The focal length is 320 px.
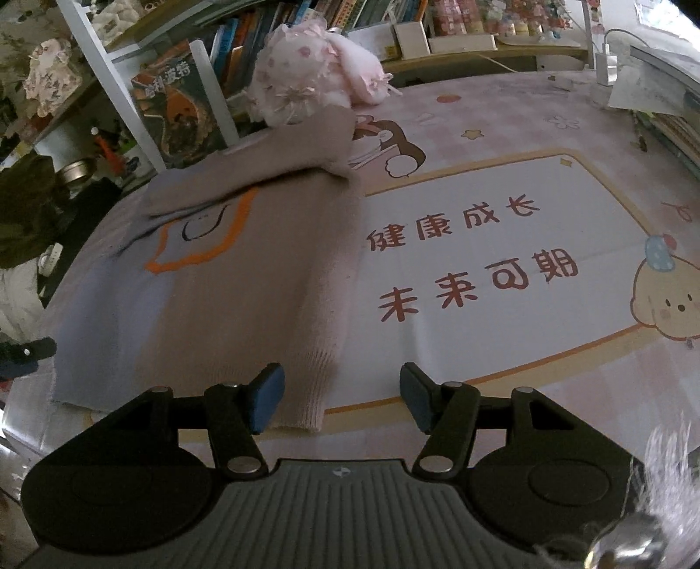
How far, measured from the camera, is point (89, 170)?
2.095 ft

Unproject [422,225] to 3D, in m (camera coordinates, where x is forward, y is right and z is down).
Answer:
(0.236, 0.063, -0.050)

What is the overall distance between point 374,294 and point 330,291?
28 millimetres

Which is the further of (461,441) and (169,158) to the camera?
(169,158)

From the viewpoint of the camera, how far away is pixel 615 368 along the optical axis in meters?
0.12

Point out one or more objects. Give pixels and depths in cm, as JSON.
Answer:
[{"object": "pink plush toy", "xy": [306, 83], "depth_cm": 41.4}, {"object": "pink printed mat", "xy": [481, 263], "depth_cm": 19.6}]

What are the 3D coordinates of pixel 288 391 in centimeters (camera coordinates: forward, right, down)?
(17.4, -2.7, 5.5)

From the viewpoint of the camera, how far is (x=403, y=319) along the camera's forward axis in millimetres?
190

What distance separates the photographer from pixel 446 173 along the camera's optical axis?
271 millimetres

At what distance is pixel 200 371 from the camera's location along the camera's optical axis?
0.663ft

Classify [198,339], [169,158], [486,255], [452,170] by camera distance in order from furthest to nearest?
[169,158] → [452,170] → [198,339] → [486,255]

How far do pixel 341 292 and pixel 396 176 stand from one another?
0.474 feet

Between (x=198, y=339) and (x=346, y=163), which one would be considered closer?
(x=198, y=339)

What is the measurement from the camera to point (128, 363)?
0.775 ft

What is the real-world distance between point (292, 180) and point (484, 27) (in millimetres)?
489

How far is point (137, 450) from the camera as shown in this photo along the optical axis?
5.3 cm

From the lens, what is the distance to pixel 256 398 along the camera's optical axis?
95mm

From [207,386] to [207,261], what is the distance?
13.5 cm
